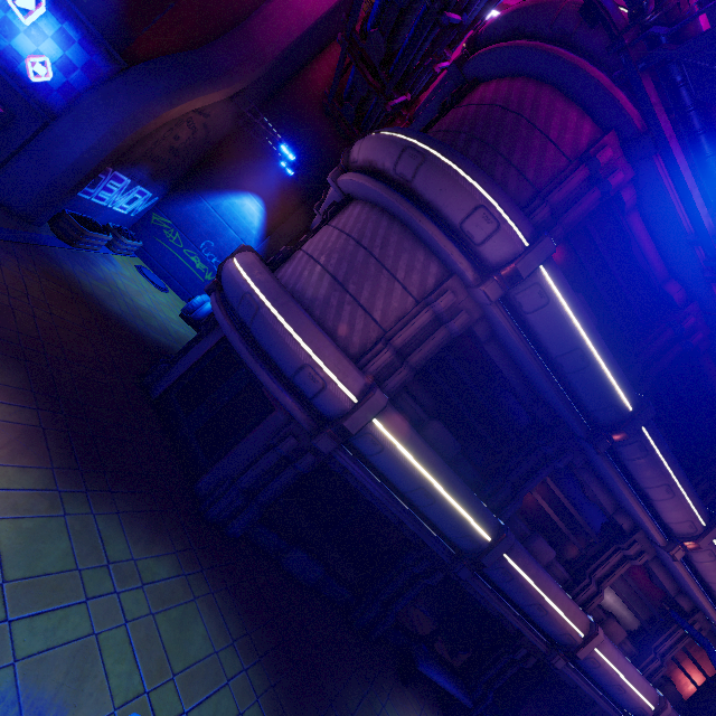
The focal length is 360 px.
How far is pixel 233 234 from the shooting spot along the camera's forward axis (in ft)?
62.5

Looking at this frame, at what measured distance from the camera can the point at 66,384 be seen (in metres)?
7.46

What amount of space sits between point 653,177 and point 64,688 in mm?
13088

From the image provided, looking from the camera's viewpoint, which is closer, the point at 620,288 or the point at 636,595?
the point at 620,288

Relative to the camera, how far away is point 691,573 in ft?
37.0

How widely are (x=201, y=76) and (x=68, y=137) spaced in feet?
16.2

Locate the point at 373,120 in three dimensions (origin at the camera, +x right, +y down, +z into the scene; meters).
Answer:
(0.64, -10.09, 15.20)

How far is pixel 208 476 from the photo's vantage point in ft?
27.1

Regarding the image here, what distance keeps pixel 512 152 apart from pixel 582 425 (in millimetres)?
6747

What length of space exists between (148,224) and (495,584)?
831 inches

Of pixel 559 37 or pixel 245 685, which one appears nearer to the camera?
pixel 245 685

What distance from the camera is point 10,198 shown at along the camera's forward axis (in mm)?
10945

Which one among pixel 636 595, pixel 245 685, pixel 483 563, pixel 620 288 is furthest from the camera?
pixel 636 595

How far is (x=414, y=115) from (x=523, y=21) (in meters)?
6.39

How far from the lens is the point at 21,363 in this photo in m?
6.91

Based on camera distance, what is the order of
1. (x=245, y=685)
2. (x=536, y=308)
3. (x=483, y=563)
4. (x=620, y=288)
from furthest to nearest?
(x=620, y=288) → (x=483, y=563) → (x=536, y=308) → (x=245, y=685)

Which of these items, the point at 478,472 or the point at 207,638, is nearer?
the point at 207,638

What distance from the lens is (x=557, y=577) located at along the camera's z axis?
10984 mm

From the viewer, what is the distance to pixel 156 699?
457 centimetres

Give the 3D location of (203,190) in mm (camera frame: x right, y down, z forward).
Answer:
(-7933, -8563, 18328)

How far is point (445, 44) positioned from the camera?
12.8 m

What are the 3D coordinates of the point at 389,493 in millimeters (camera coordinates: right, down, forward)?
(740, 3156, 8312)

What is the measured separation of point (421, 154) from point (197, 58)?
35.6ft
